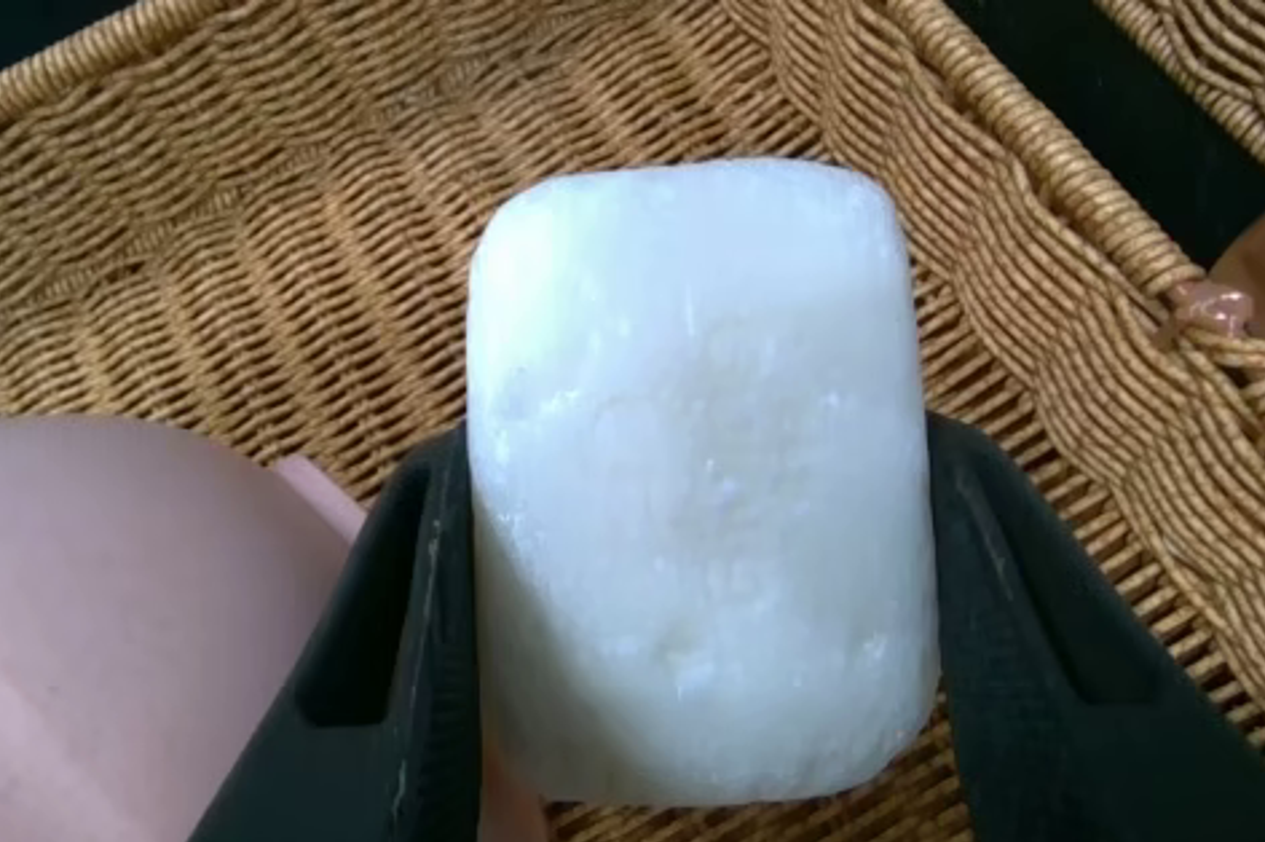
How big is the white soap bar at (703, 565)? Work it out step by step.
Real span ≈ 8.8 cm
Edges: (682, 165), (717, 805)
Apparent span = √((717 − 682)² + (805 − 165)²) = 641 px
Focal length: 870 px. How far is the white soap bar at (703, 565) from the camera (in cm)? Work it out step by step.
Depth = focal length × real span / apparent span = 870 × 8.8 / 641 = 11.9 cm
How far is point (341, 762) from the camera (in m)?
0.078
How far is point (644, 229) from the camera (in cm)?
11.7
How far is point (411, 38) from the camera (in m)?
0.252
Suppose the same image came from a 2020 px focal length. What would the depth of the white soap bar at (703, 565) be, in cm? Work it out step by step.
Depth = focal length × real span / apparent span = 2020 × 8.8 / 641 = 27.7 cm
